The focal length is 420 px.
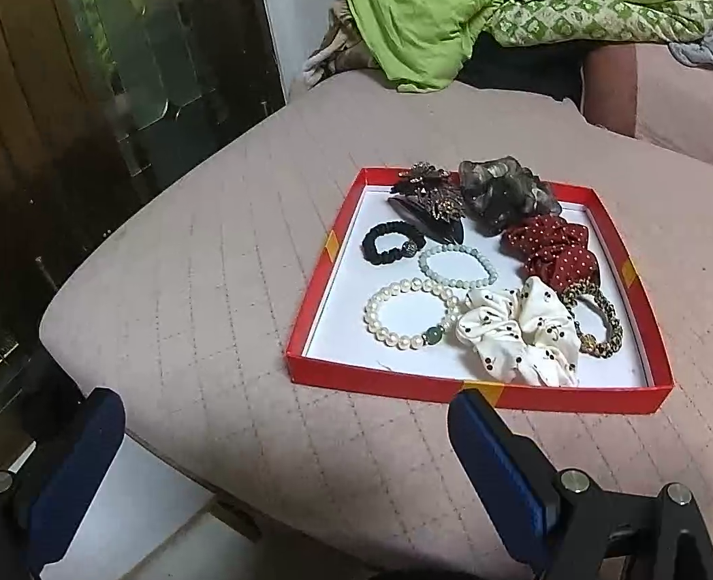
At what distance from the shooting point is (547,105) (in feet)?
2.12

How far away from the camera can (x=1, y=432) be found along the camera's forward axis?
61.2 centimetres

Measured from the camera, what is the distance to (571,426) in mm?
235

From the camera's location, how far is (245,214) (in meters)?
0.44

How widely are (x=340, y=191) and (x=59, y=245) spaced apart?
0.61m

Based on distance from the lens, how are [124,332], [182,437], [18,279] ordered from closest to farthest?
[182,437] → [124,332] → [18,279]

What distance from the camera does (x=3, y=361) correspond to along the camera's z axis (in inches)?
23.83

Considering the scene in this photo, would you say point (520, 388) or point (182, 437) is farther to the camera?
point (182, 437)

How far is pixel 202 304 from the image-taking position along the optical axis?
13.53 inches

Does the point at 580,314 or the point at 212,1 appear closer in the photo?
the point at 580,314

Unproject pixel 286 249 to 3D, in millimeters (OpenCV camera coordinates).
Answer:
(-65, -37, 385)

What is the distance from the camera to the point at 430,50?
25.74 inches

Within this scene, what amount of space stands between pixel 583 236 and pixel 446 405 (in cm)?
19.3

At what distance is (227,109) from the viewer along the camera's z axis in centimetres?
100.8

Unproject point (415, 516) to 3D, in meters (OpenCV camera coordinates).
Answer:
(0.039, 0.131, 0.219)

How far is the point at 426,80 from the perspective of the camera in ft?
2.20

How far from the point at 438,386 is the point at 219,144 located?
98.8cm

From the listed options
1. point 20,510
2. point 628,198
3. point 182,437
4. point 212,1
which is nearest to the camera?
point 20,510

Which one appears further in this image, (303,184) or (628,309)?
(303,184)

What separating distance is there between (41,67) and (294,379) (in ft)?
2.44

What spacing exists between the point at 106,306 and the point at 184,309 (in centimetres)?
10.0

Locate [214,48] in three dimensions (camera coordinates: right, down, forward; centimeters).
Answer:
(-34.5, -62.5, 90.1)

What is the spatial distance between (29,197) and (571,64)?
41.91 inches
